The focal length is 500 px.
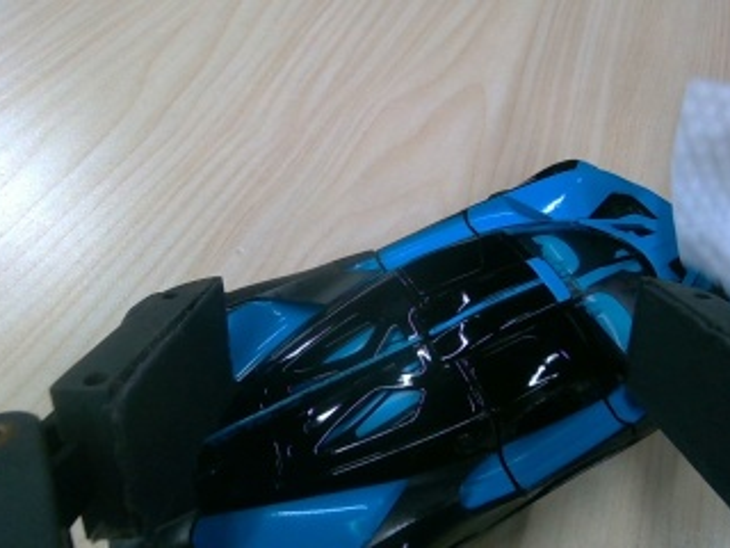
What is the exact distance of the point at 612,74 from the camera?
0.194 meters

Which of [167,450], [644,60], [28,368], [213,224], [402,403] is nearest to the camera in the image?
[167,450]

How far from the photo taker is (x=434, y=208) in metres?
0.158

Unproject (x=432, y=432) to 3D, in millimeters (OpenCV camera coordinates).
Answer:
(12, 29, 90)

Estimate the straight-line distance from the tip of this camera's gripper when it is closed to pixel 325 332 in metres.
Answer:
0.025

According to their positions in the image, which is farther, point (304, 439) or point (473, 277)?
point (473, 277)

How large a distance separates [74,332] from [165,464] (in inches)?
3.49

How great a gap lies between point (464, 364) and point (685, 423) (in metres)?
0.037

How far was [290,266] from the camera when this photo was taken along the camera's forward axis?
0.148m

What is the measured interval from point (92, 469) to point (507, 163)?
0.149 meters

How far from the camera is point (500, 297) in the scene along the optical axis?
10.1cm

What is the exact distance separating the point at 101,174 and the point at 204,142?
0.119ft

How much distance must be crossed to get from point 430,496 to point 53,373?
105 millimetres

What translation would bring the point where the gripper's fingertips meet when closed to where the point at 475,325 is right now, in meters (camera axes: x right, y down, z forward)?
(0.009, 0.003, -0.015)

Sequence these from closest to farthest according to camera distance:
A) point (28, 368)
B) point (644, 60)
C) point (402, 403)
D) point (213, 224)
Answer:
point (402, 403) → point (28, 368) → point (213, 224) → point (644, 60)

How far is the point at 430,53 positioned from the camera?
20.6 cm

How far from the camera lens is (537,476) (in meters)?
0.093

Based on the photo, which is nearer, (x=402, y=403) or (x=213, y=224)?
(x=402, y=403)

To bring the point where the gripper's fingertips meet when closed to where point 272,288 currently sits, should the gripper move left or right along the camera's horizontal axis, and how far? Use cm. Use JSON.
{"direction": "left", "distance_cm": 3.2}

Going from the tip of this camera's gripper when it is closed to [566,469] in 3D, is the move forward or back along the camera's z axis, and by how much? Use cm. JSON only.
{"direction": "back", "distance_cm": 1.8}

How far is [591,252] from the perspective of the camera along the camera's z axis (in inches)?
4.44

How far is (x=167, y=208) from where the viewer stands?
0.163m

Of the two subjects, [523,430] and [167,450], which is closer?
[167,450]

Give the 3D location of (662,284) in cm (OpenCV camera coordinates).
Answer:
(5.0, 0.2, 8.1)

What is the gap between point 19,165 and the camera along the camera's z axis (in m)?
0.178

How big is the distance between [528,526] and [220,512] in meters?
0.068

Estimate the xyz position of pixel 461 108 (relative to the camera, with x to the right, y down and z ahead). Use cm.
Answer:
(3.7, -6.2, 18.6)
